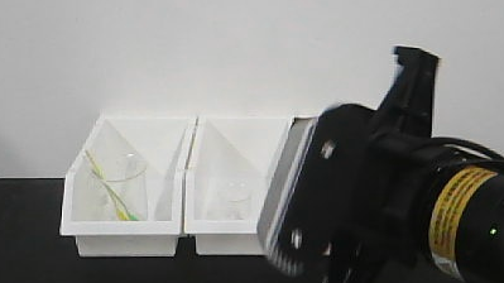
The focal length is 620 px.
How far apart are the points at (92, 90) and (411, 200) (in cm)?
76.0
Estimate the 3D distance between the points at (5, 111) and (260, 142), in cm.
41.1
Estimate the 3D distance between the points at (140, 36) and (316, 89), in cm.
28.1
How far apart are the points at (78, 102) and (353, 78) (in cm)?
43.3
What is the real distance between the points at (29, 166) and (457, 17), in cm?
72.4
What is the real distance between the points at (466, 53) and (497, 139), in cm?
16.4
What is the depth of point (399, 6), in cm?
92.0
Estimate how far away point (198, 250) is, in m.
0.838
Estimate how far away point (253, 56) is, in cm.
95.4
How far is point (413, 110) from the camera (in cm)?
36.0
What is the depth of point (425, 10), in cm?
92.2
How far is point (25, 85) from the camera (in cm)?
97.6
